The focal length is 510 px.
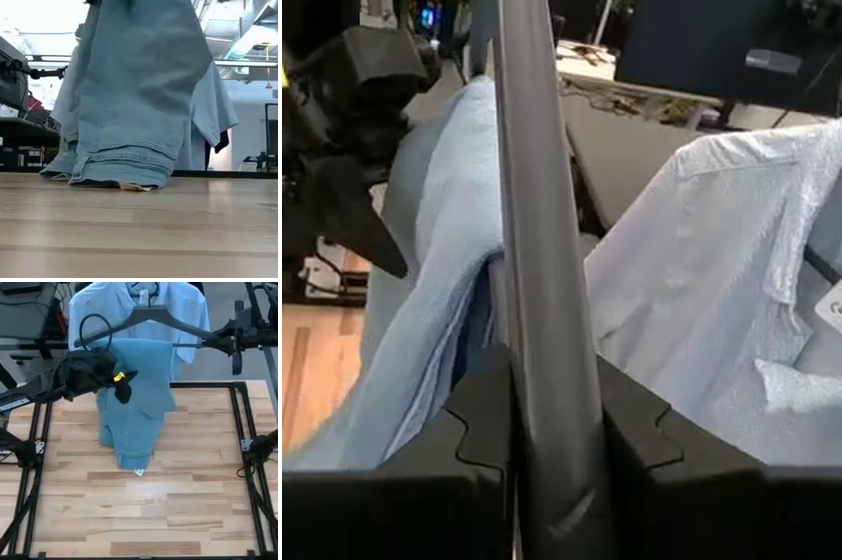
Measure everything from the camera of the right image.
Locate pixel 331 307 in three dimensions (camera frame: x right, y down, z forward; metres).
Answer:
(-0.387, 0.046, 0.797)

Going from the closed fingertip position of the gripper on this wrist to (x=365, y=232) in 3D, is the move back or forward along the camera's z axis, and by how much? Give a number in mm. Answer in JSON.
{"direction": "forward", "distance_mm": 176}

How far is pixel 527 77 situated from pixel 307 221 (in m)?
0.250

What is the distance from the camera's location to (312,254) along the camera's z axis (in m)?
0.829

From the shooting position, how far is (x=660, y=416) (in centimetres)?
7.4

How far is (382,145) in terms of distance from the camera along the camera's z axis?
1.021 feet

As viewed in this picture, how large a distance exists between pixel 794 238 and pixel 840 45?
2.839 ft

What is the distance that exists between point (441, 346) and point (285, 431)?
0.577 meters

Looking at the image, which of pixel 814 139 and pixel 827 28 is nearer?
pixel 814 139

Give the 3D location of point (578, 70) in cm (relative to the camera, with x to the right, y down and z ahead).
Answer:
(7.4, -105.6, 256.3)

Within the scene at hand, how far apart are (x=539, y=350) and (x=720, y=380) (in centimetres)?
43.3

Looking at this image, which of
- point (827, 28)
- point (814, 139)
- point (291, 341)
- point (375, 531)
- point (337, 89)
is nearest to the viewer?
point (375, 531)

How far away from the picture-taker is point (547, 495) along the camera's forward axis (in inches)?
2.83

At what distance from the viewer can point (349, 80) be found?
0.897 feet

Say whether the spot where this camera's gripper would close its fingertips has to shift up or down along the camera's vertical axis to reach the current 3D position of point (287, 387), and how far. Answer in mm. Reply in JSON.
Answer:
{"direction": "down", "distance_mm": 134}

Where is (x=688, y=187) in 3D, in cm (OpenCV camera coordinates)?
(12.4, -9.3, 52.4)

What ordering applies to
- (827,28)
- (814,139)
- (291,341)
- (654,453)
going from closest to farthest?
(654,453) < (814,139) < (291,341) < (827,28)

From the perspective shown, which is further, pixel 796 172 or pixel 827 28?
pixel 827 28

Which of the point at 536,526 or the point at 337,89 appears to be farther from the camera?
the point at 337,89

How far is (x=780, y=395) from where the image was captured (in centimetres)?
39.8

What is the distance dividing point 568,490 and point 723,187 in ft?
1.498

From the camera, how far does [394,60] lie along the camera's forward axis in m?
0.281

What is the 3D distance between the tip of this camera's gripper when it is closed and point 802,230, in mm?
362

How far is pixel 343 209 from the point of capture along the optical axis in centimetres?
28.4

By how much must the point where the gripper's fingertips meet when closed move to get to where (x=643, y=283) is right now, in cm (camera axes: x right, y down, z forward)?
(9.3, -1.4, 46.6)

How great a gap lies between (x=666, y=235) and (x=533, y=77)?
1.525 ft

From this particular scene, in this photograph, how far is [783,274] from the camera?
42.5 cm
